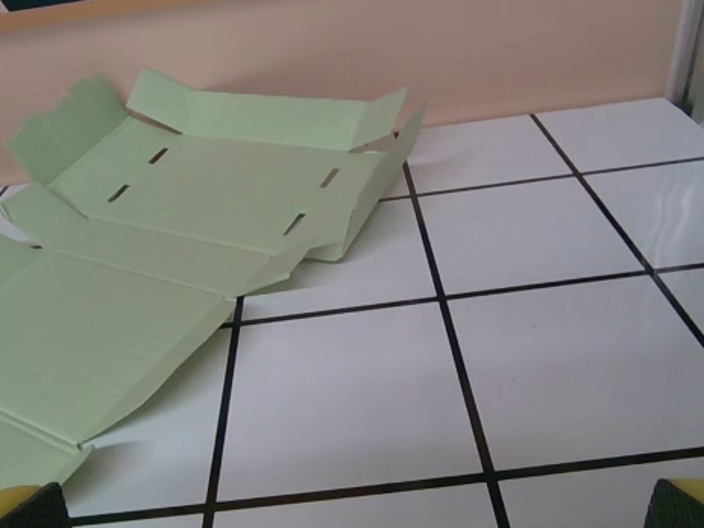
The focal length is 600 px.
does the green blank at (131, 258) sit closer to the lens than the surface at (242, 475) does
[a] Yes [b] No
b
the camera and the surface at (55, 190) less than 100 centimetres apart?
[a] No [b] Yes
b
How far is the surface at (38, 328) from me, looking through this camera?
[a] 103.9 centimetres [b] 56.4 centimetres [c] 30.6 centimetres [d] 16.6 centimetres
c
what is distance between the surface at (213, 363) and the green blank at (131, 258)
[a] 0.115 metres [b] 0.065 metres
a
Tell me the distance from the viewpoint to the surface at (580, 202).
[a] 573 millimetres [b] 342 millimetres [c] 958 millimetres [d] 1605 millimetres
b
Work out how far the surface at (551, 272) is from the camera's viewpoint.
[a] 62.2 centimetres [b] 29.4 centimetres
b
